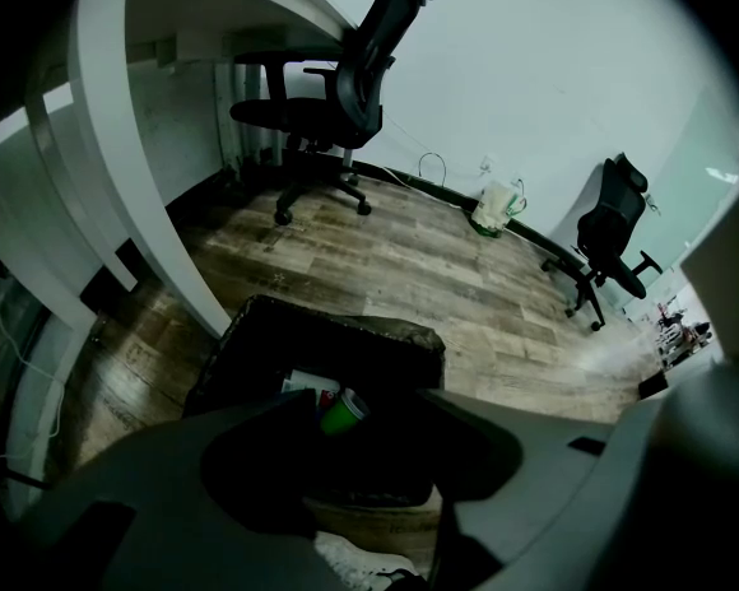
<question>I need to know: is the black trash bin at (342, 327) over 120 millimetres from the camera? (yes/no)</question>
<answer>Yes.</answer>
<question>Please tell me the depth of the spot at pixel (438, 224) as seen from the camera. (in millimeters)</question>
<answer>1046</answer>
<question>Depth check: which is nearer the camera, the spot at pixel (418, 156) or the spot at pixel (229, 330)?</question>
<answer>spot at pixel (229, 330)</answer>
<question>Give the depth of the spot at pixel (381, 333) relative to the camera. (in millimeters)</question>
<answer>235</answer>
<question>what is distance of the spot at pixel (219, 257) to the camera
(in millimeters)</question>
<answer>592</answer>
